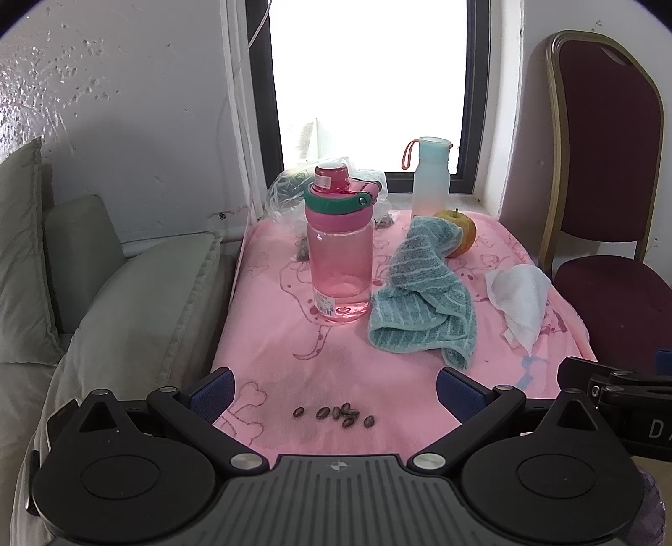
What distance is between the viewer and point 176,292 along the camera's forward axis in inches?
17.10

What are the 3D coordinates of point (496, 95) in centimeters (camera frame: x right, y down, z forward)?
(32.7, -42.4, 51.4)

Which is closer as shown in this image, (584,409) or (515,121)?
(584,409)

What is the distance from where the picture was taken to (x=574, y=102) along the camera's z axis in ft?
1.272

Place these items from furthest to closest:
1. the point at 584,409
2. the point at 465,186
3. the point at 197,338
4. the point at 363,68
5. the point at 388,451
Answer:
the point at 465,186 > the point at 363,68 > the point at 197,338 > the point at 388,451 > the point at 584,409

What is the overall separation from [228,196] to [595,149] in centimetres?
75.3

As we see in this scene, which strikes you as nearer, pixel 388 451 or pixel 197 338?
pixel 388 451

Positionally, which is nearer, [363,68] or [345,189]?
[345,189]

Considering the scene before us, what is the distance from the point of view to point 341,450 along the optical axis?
0.274 meters

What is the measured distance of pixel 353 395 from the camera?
1.060 ft

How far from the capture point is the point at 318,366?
35.5 cm

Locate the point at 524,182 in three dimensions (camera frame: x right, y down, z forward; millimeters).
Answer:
(381, -235, 552)

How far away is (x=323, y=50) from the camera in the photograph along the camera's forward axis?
0.509 meters

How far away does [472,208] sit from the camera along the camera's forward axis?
0.662 m

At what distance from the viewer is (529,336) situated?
0.337m

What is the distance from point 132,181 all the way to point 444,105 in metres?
0.704

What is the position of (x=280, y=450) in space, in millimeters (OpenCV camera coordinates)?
(-60, 151, 275)

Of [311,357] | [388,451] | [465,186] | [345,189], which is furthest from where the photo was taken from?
[465,186]

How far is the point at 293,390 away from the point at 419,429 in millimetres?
140

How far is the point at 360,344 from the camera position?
1.238 feet

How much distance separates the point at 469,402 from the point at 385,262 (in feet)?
1.318

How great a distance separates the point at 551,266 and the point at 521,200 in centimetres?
16.2

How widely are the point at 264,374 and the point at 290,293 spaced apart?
5.62 inches
